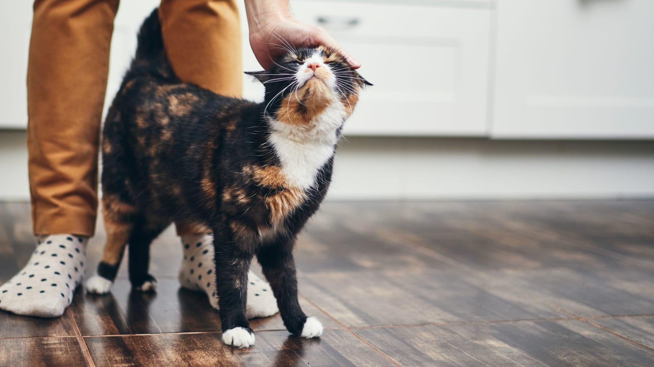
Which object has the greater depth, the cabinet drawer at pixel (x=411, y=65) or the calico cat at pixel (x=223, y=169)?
cabinet drawer
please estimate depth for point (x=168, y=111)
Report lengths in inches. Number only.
58.3
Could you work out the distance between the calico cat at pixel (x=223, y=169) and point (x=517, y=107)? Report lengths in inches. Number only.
54.5
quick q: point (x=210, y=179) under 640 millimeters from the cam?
no
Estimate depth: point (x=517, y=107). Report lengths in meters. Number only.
2.572
